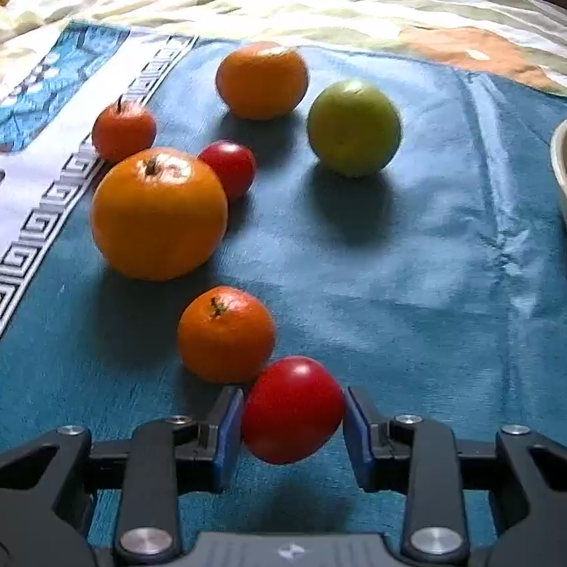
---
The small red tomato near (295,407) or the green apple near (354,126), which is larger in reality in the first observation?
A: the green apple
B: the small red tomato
A: the green apple
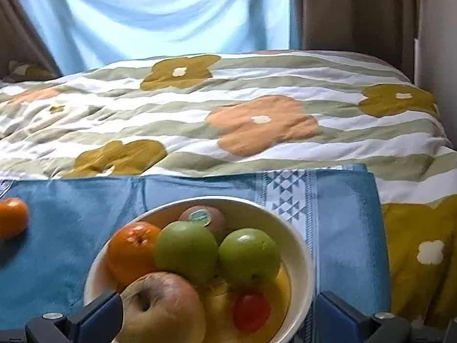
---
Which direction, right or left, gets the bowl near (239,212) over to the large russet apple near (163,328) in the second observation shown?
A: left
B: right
A: left
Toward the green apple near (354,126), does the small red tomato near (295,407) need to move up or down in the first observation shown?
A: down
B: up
B: up
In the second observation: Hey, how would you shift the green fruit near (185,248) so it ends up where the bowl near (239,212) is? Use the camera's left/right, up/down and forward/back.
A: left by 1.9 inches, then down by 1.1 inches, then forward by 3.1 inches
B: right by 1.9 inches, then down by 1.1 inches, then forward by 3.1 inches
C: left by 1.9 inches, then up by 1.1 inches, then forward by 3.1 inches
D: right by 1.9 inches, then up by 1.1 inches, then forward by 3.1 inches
D: right by 1.9 inches, then up by 1.1 inches, then forward by 3.1 inches
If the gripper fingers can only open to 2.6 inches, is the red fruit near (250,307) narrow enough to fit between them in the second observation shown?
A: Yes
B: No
A: Yes
